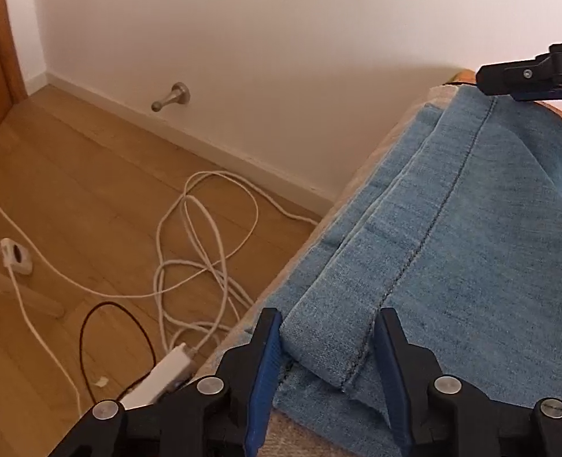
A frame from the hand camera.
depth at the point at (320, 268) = 0.140 meters.
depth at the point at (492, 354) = 0.115 meters.
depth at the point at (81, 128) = 0.795 meters.
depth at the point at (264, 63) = 0.506 meters.
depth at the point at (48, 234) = 0.582 meters.
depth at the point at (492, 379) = 0.108 meters.
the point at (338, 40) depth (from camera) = 0.418 meters.
